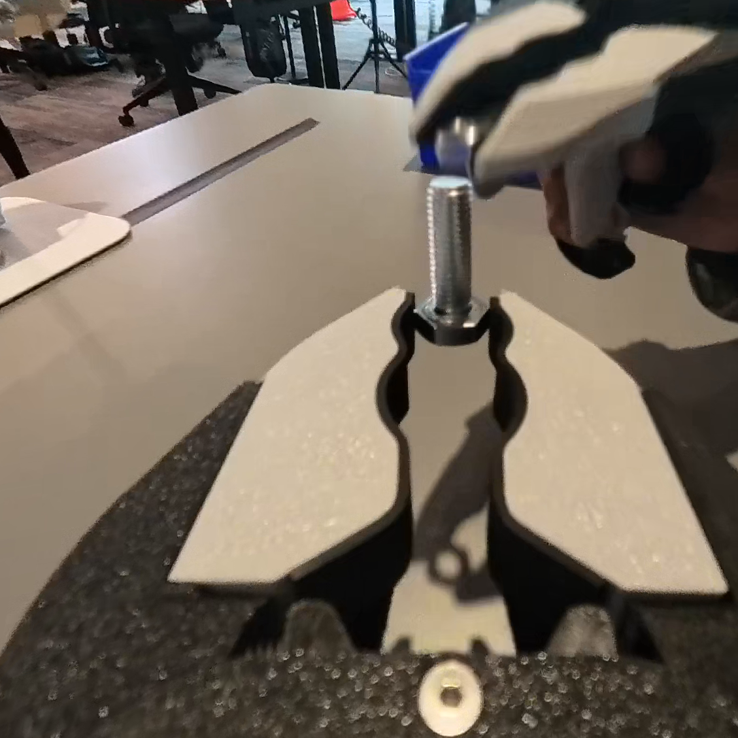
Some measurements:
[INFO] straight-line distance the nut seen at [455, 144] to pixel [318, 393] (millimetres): 87
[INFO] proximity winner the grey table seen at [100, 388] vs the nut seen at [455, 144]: nut
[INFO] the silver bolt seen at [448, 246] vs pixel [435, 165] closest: silver bolt seen at [448, 246]
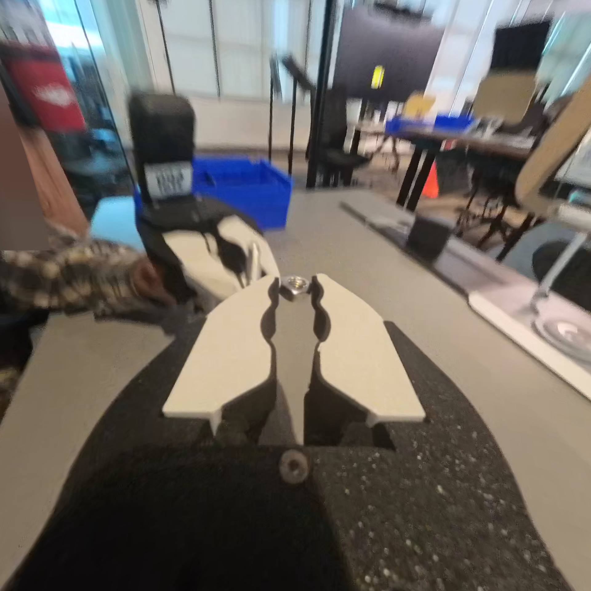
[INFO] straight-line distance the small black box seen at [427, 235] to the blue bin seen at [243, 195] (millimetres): 387
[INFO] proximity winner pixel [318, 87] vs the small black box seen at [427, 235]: small black box seen at [427, 235]
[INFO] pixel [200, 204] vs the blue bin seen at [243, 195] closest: pixel [200, 204]
